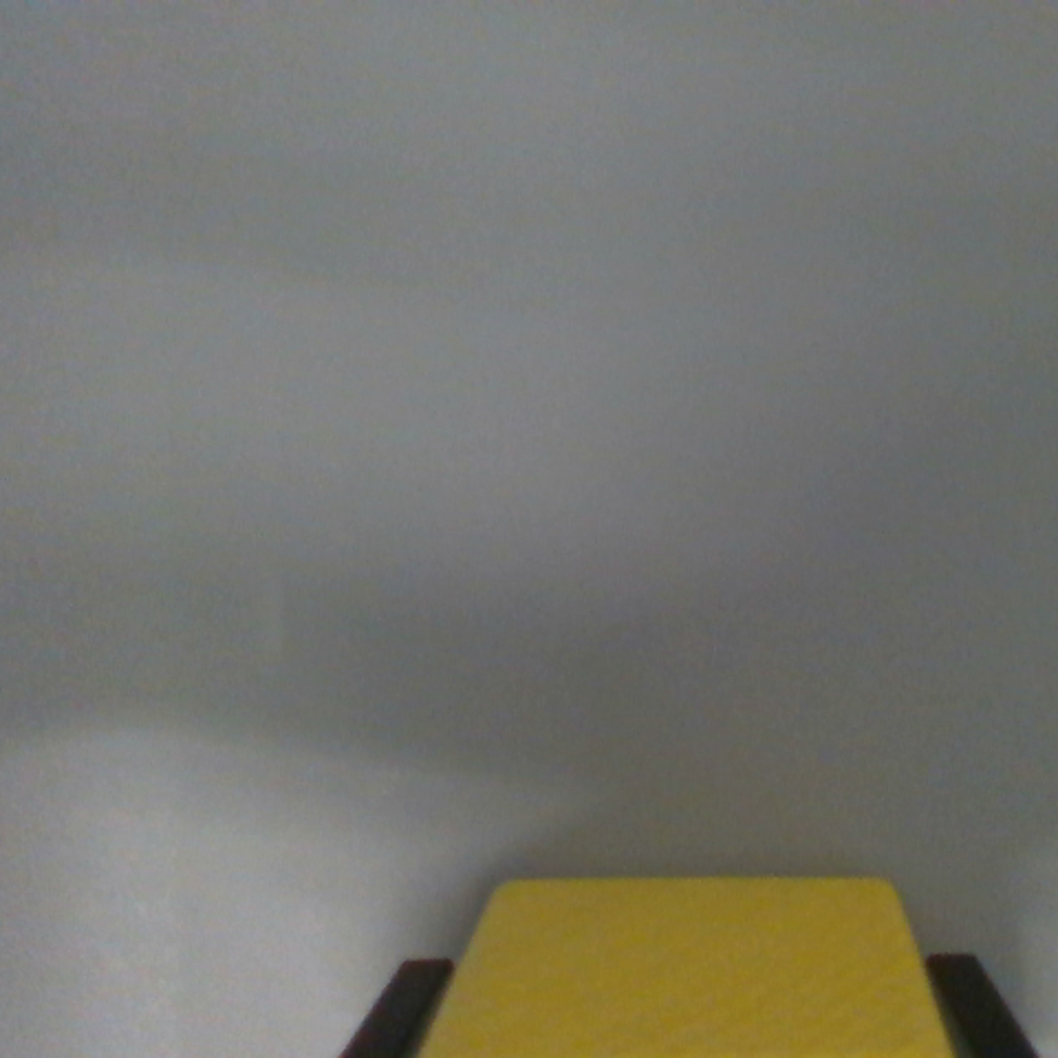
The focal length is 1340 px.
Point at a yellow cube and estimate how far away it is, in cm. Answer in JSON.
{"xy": [589, 968], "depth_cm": 12.7}
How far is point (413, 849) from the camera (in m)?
0.147
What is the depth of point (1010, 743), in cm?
14.5
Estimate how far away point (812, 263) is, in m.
0.139
